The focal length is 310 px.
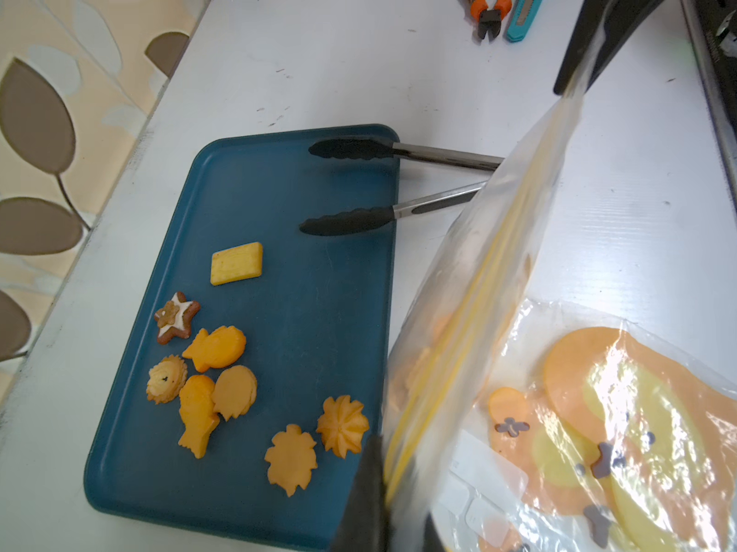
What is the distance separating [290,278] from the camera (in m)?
0.32

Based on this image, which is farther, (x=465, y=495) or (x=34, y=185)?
(x=34, y=185)

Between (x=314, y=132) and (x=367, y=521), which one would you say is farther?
(x=314, y=132)

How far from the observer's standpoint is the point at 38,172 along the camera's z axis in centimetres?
40.0

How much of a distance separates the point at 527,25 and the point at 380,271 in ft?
1.10

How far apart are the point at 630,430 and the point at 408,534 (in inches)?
9.18

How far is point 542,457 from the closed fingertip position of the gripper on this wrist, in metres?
0.18

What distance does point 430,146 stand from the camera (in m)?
0.32

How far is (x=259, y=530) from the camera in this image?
0.813 ft

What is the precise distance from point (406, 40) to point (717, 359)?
453 mm

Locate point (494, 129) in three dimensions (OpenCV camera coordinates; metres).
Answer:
(0.138, -0.149, 0.325)

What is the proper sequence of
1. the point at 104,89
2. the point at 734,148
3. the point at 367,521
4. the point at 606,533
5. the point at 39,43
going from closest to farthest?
the point at 367,521, the point at 606,533, the point at 734,148, the point at 39,43, the point at 104,89

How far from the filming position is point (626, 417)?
0.21 metres

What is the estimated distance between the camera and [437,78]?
0.37 metres

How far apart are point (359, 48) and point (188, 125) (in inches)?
10.32

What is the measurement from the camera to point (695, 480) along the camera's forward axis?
19.1 centimetres

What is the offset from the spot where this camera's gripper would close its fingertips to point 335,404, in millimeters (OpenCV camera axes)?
(-33, 50, 165)

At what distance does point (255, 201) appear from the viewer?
0.36 metres

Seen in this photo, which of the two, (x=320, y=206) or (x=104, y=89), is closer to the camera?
(x=320, y=206)

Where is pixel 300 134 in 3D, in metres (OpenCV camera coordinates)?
(-0.081, -0.160, 0.378)

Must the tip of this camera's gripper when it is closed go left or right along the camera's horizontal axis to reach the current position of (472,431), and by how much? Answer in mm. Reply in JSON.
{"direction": "right", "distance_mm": 75}

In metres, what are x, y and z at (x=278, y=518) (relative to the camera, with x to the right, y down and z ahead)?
(-0.069, 0.178, 0.247)

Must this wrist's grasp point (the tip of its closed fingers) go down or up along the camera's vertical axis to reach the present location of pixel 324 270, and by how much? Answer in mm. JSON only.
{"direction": "up", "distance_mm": 55}

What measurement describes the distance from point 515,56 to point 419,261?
0.886 feet

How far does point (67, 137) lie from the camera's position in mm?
423

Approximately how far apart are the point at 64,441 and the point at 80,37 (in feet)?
1.53

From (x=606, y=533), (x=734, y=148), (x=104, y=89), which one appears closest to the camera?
(x=606, y=533)
